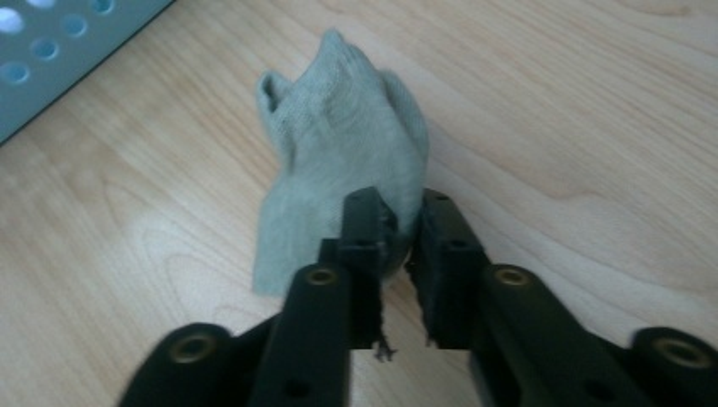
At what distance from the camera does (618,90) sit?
153 millimetres

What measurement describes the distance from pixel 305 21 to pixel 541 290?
157 mm

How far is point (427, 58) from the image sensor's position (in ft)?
0.53

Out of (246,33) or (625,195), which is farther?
(246,33)

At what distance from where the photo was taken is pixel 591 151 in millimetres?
146

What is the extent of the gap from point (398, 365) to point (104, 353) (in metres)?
0.11

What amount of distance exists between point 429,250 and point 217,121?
0.12 m

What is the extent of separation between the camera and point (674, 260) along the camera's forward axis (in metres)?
0.13

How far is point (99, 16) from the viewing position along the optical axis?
15.7cm

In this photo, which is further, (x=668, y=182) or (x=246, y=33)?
(x=246, y=33)

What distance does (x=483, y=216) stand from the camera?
14.1 cm

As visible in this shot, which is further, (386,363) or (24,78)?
(24,78)

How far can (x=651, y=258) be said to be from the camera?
5.24 inches

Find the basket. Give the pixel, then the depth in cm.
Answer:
(60, 51), 15.5 cm

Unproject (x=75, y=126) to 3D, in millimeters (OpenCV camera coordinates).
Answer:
(-127, -35, 164)

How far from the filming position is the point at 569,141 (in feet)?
0.48

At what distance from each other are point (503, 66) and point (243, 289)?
0.467 ft

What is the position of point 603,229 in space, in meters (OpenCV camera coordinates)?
(0.093, 0.010, 0.137)

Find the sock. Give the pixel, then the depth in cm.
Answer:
(339,178), 11.2 cm
